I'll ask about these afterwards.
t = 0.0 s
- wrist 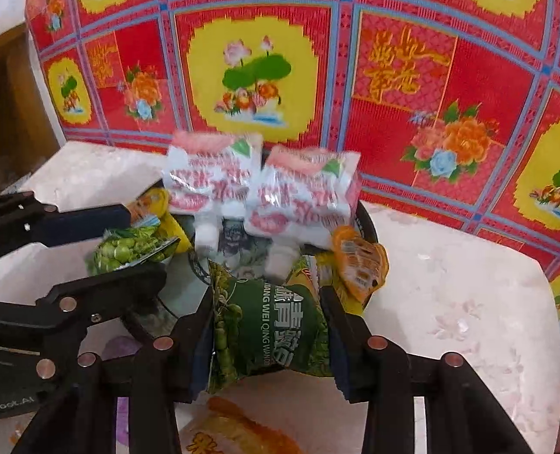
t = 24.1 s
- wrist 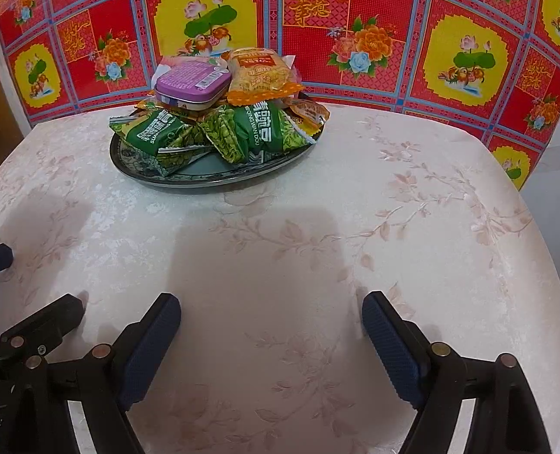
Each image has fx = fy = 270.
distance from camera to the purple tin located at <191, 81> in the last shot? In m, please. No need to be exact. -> 0.16
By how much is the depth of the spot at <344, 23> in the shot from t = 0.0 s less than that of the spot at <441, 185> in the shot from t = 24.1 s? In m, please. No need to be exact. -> 0.04
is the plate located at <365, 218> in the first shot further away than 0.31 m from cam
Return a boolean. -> false
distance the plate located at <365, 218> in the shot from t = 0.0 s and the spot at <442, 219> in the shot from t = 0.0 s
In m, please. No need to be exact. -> 0.10
